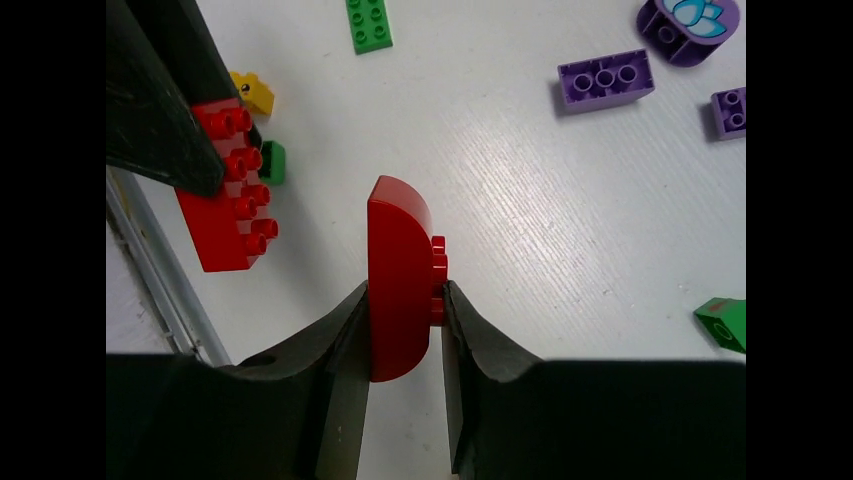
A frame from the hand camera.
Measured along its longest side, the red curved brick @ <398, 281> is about 0.063 m.
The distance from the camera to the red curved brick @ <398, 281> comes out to 0.117 m.
